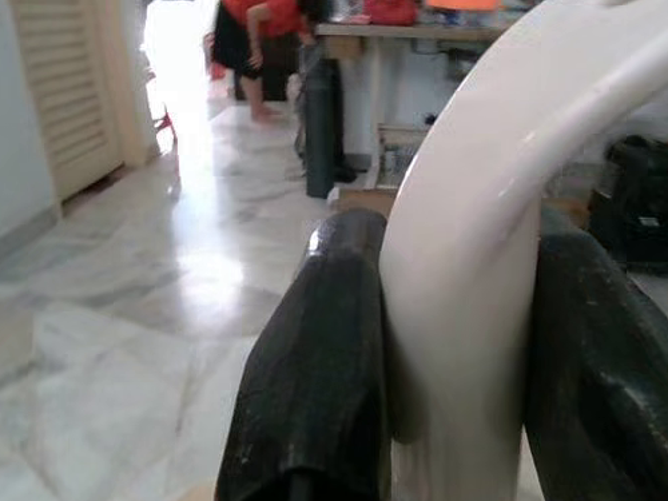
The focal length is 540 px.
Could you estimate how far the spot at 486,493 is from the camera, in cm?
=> 8.0 cm
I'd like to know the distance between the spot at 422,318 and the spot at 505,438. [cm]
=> 2.6 cm
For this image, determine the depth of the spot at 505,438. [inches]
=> 3.0 in
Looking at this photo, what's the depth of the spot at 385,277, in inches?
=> 2.8 in
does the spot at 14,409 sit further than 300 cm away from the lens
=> no
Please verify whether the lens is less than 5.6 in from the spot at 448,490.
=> yes
